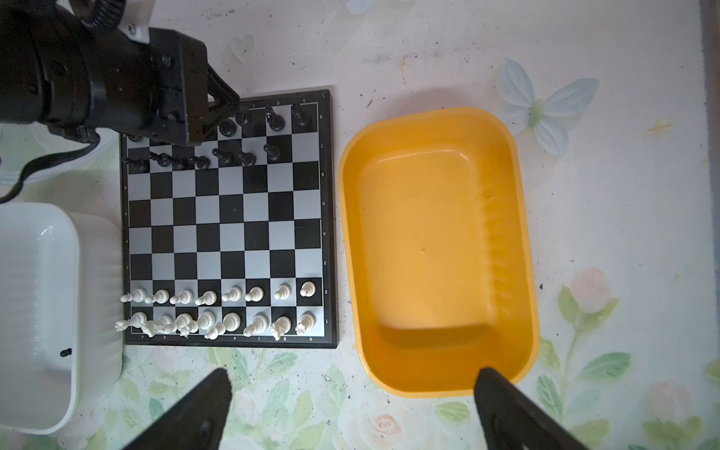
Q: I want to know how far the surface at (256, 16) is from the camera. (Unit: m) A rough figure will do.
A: Around 0.32m
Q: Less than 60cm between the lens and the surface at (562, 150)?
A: Yes
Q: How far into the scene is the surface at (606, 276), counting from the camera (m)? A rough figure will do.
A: Around 0.28m
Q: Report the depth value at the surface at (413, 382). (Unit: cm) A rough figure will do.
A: Around 25cm
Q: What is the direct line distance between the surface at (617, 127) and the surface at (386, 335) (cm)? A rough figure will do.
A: Around 33cm
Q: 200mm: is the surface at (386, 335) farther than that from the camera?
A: Yes
